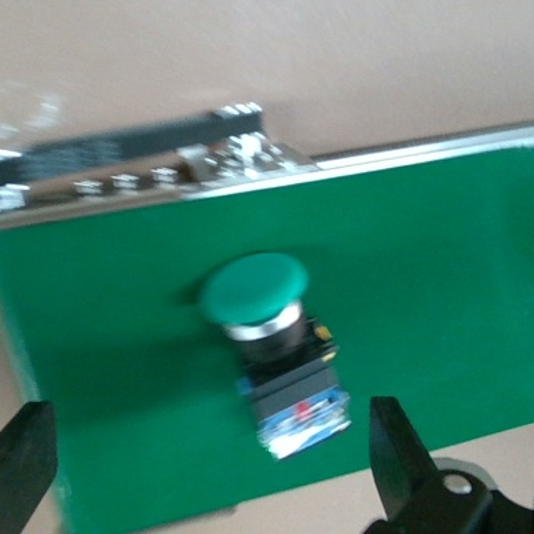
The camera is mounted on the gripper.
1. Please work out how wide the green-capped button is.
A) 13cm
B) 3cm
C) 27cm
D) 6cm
B
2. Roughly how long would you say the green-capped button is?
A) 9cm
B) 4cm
B
